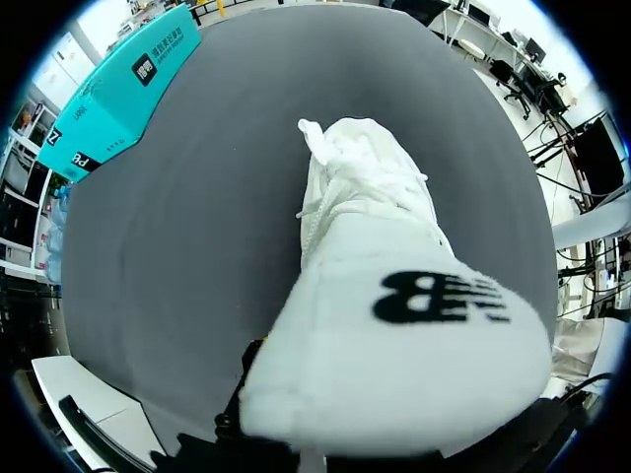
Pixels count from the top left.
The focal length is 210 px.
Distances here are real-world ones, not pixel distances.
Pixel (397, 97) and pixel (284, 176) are 19.5 cm apart.
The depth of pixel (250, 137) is 20.3 cm.
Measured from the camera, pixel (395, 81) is 22.2 cm away.
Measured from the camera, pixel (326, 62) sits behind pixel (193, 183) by 3.7 cm.
